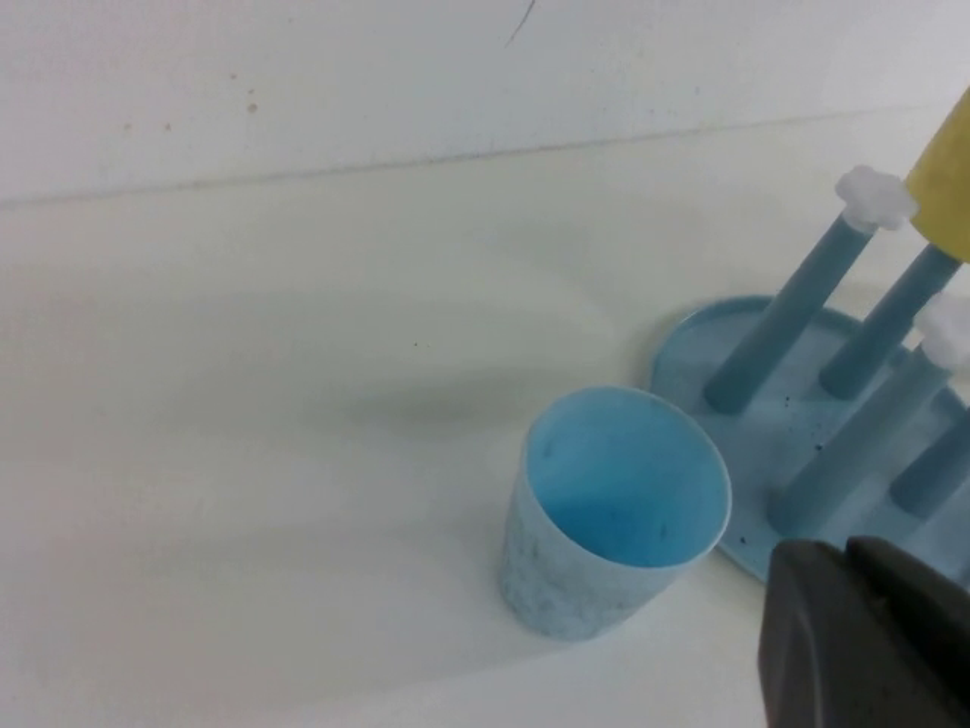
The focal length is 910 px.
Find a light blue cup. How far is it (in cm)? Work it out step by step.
Location: (622, 499)
Opposite edges: (500, 586), (696, 423)
Span in pixels = √((696 − 500)² + (586 − 423)²) = 255 px
Real span ≈ 10.9 cm
Distance from the camera = focal length × real span ÷ span in pixels = 910 × 10.9 ÷ 255 = 38.9 cm
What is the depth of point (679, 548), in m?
0.348
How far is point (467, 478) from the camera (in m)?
0.436
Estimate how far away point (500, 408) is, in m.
0.468
